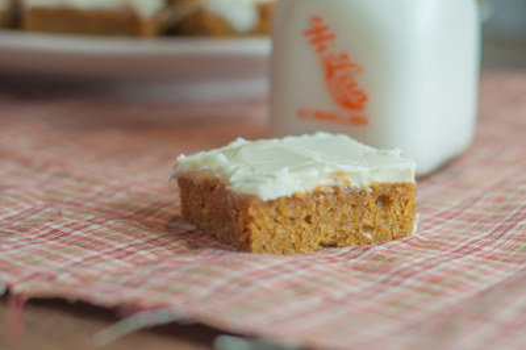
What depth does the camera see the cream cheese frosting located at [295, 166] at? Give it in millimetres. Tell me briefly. I'd say 322 mm.
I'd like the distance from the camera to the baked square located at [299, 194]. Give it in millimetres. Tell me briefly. The depth is 317 mm.
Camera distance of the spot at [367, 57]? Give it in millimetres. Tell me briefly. Close to 376 mm.
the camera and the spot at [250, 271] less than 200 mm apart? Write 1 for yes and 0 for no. 0
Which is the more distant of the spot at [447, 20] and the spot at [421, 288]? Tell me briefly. The more distant is the spot at [447, 20].
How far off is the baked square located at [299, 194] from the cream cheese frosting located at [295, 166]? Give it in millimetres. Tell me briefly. Around 9 mm.
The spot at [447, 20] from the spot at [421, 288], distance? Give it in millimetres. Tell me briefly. roughly 121 mm
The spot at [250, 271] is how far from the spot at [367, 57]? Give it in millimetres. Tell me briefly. I get 102 mm.
